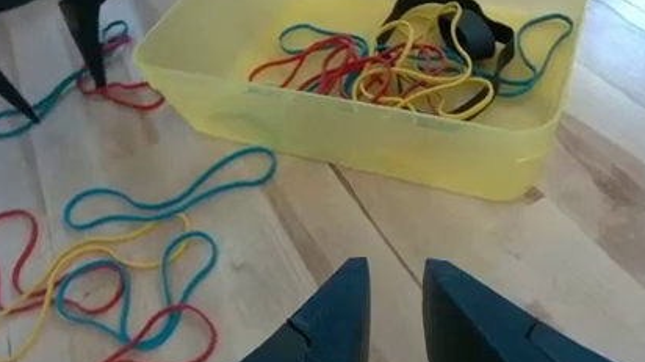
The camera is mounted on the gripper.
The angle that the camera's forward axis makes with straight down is 40 degrees.
